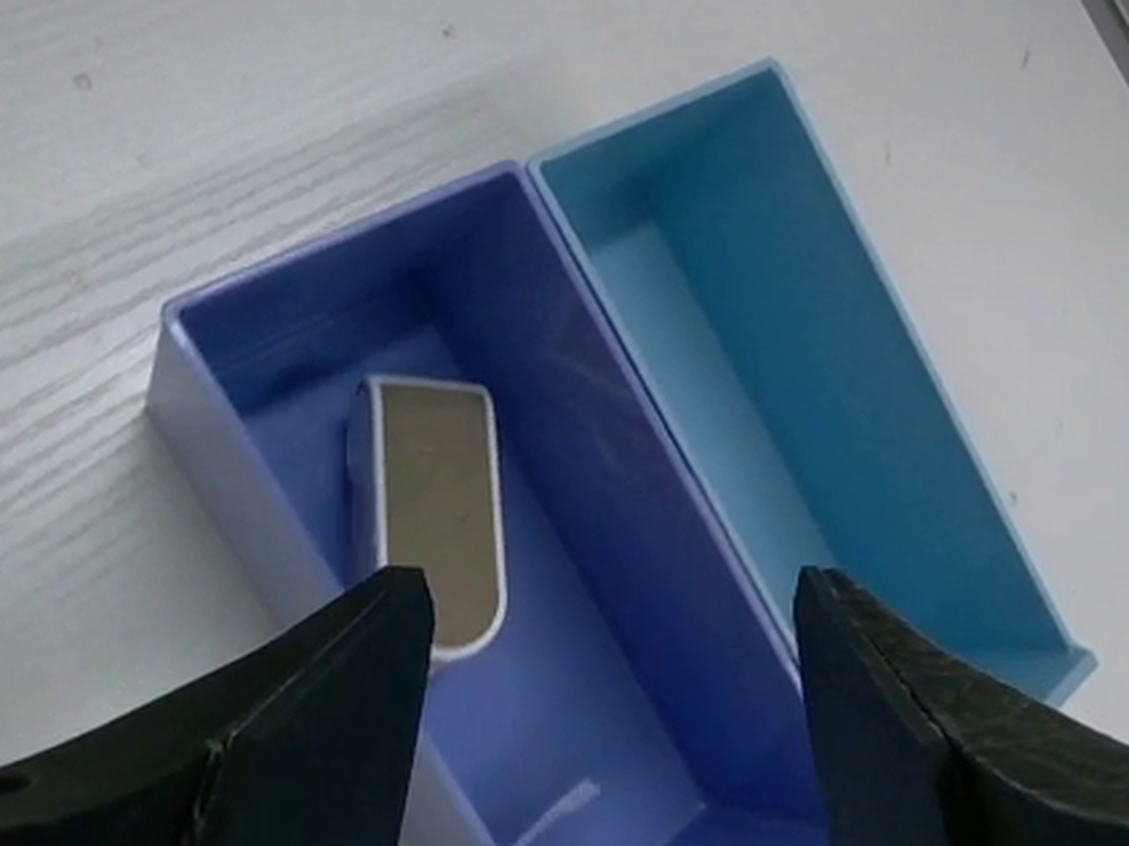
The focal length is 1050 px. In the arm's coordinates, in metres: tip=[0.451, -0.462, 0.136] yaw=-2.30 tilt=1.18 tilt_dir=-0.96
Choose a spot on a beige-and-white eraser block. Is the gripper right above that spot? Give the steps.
Beige-and-white eraser block: pixel (439, 513)
Spot straight below the gripper: (453, 627)
Error right in the picture ~ -0.003 m
Error up in the picture ~ 0.024 m
Picture right, in the arm's axes = (cos(yaw), sin(yaw)) = (cos(-2.30), sin(-2.30)) = (-0.666, -0.746)
Picture up, in the arm's axes = (-sin(yaw), cos(yaw)) = (0.746, -0.666)
Move = error right * picture right + error up * picture up = -0.003 * (-0.666, -0.746) + 0.024 * (0.746, -0.666) = (0.020, -0.014) m
Target = tip + move = (0.451, -0.462) + (0.020, -0.014) = (0.471, -0.476) m
Length of the move = sqrt(0.020**2 + (-0.014)**2) = 0.024 m
Lined up (within 0.02 m)? 0.024 >= 0.02, so no
